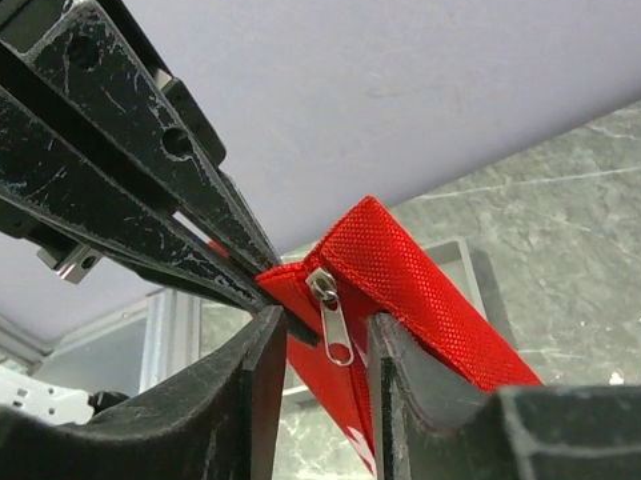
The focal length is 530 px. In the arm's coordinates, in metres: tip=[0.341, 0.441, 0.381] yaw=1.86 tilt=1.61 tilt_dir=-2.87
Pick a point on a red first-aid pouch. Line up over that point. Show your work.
Red first-aid pouch: pixel (368, 270)
Spot straight below the gripper: (339, 316)
Error right in the image ≈ 0.012 m
Error up in the image ≈ 0.007 m
Image right, in the arm's axes = (cos(yaw), sin(yaw)) = (cos(1.86), sin(1.86)) = (-0.285, 0.958)
Image up, in the arm's axes = (-sin(yaw), cos(yaw)) = (-0.958, -0.285)
Move = error right × image right + error up × image up = 0.012 × (-0.285, 0.958) + 0.007 × (-0.958, -0.285) = (-0.010, 0.010) m
Goal = tip + move = (0.341, 0.441) + (-0.010, 0.010) = (0.331, 0.451) m
Length of the move = √((-0.010)² + 0.010²) = 0.014 m
Already lined up (within 0.02 m)? 0.014 < 0.02, so yes
